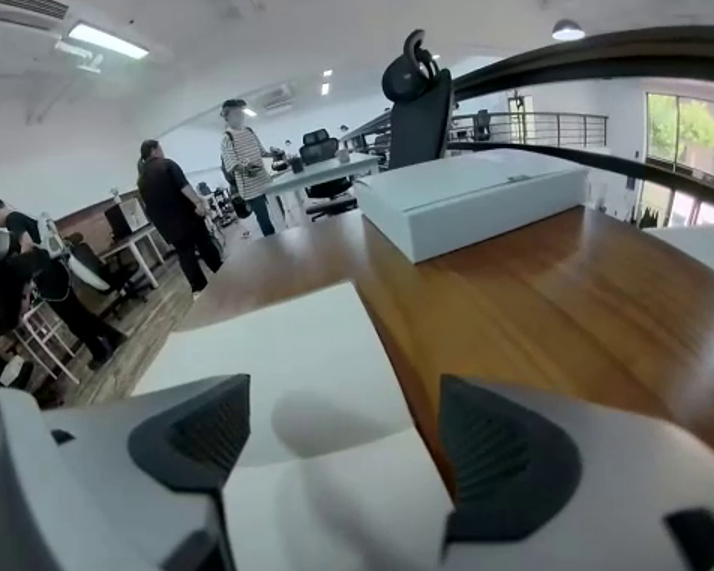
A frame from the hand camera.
(1) How far does the camera sit from point 167,264? Report lengths in inches. Digits only.
Solution: 120
(2) How far does the camera sit from point 261,171? Report lengths in inches. Digits only.
Solution: 73
(3) How far does the camera sit from point 413,135? Report lengths in inches. Digits only.
Solution: 23
(4) How far does the camera sit from point 315,342? Report lengths in inches. Digits only.
Solution: 7
(5) How far does the camera sit from point 221,212? Report lengths in inches. Digits only.
Solution: 189
(6) How far does the camera sit from point 275,382? Report lengths in inches. Digits only.
Solution: 6
(7) distance from camera to point 275,267? Report lengths in inches. Digits only.
Solution: 12
